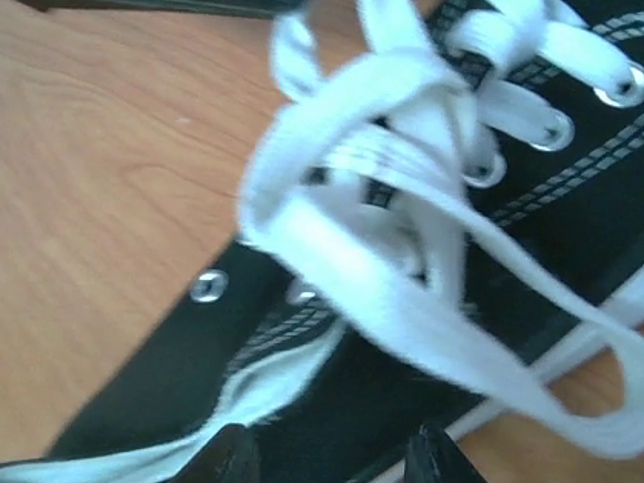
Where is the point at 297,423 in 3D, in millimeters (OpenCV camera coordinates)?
(-5, 38, 124)

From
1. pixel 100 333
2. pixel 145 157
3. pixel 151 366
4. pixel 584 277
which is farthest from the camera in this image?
pixel 145 157

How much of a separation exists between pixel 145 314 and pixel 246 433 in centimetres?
12.2

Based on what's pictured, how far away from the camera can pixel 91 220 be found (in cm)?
23.3

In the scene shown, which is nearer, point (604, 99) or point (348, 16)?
point (604, 99)

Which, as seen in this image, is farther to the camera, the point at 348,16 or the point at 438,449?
the point at 348,16

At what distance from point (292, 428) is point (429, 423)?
1.12 inches

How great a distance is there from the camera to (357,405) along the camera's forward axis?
0.408 ft

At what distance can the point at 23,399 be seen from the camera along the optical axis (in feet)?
0.70

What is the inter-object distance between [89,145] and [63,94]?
0.04 metres

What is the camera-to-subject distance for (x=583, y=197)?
124 mm

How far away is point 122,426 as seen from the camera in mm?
145

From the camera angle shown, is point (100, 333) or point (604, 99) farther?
point (100, 333)

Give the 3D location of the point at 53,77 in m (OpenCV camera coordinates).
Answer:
(-0.127, -0.077, 0.285)

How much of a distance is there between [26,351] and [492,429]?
0.555 ft

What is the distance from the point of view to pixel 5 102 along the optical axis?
296 mm

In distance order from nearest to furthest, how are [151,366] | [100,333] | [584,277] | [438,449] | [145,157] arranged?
[438,449]
[584,277]
[151,366]
[100,333]
[145,157]

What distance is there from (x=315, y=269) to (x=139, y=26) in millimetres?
223

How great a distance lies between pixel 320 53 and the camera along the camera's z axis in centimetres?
21.3

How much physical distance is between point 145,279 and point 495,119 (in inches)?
5.27

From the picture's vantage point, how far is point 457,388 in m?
0.12

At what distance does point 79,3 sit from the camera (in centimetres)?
14.1

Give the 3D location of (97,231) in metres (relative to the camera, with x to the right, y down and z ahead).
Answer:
(-0.085, -0.004, 0.229)
